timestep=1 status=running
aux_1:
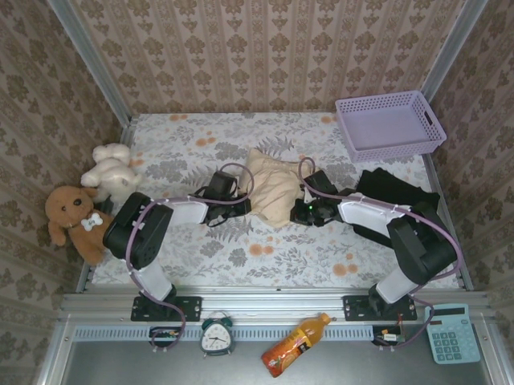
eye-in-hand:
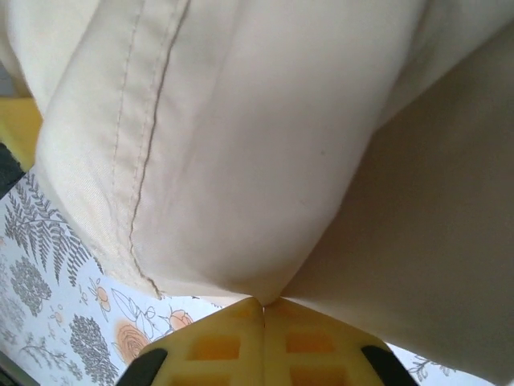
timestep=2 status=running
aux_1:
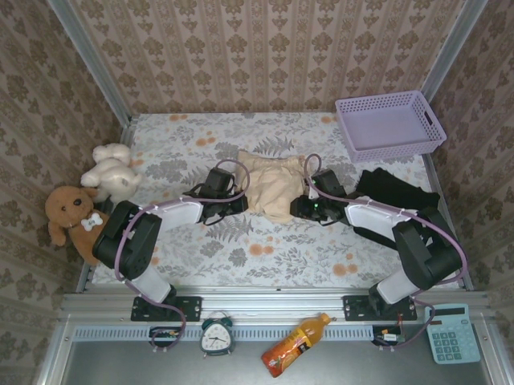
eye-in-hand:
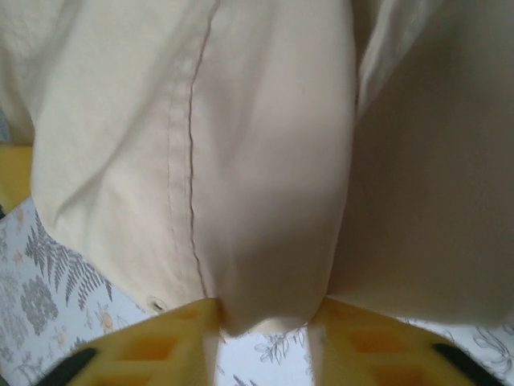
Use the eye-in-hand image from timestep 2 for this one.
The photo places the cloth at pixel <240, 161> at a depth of 91 millimeters.
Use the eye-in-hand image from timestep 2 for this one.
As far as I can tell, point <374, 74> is 93 millimeters from the camera.
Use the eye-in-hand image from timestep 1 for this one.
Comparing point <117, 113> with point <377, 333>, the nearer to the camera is point <117, 113>.
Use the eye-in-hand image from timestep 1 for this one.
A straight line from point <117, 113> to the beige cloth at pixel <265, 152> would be 37 millimeters long.
